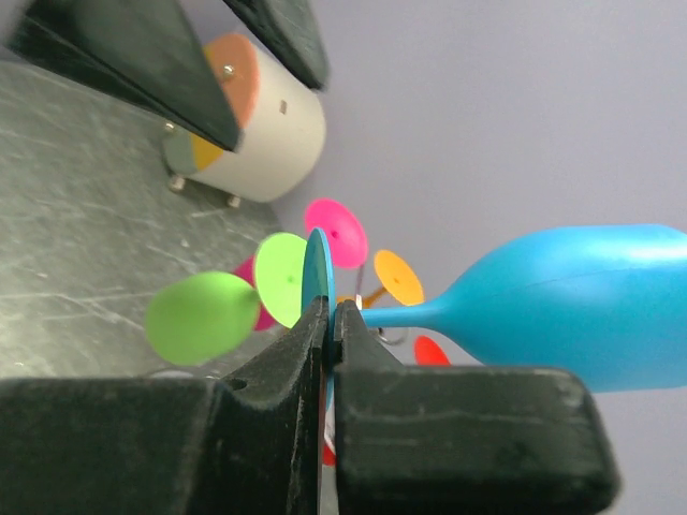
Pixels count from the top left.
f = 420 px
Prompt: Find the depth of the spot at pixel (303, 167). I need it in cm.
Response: The camera is 73.7 cm from the spot at pixel (303, 167).

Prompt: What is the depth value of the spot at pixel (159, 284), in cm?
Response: It's 62.0 cm away.

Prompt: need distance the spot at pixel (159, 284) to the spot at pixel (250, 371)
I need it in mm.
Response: Estimated: 598 mm.

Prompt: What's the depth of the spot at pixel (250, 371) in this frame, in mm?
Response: Roughly 83 mm.

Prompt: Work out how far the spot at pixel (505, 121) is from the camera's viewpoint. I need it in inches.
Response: 27.3 in, roughly.

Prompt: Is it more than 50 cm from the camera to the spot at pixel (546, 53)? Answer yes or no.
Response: Yes.

